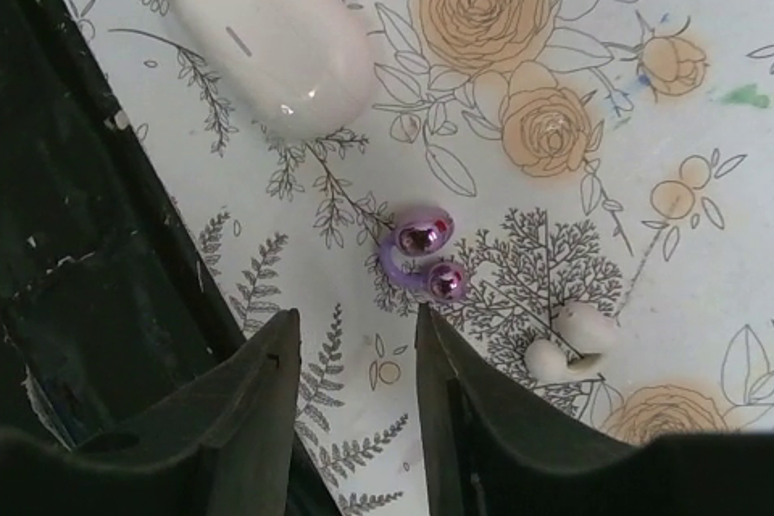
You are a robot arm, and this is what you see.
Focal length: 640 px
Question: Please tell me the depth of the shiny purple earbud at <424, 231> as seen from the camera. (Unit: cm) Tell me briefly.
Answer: 19.0 centimeters from the camera.

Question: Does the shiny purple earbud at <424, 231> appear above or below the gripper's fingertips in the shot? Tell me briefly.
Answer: The shiny purple earbud at <424, 231> appears above the gripper's fingertips in the shot.

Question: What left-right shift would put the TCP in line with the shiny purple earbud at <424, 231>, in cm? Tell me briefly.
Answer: Best guess: 2.0 centimeters right.

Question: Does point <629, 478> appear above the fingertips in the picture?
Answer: No.

